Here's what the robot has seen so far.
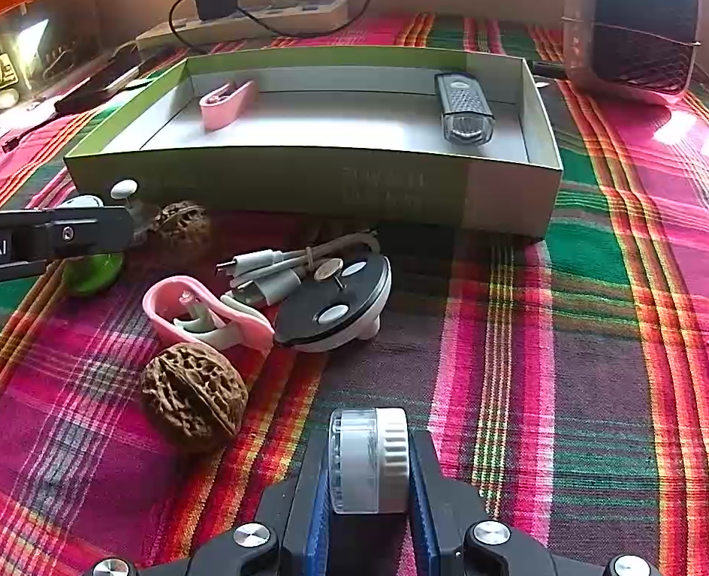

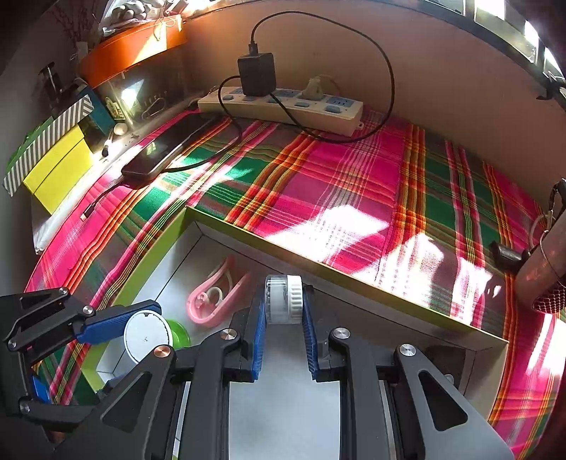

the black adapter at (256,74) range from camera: 9.6 inches
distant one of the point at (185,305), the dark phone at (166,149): the dark phone at (166,149)
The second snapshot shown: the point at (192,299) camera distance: 4.8 inches
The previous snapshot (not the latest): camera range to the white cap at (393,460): 3.9 inches
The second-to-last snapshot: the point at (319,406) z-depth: 5.5 inches
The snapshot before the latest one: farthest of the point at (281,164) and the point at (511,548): the point at (281,164)
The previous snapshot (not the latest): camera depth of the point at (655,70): 11.0 inches
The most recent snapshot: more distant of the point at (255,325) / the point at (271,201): the point at (271,201)
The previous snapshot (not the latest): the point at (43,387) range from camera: 5.9 inches
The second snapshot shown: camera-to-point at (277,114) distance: 10.1 inches
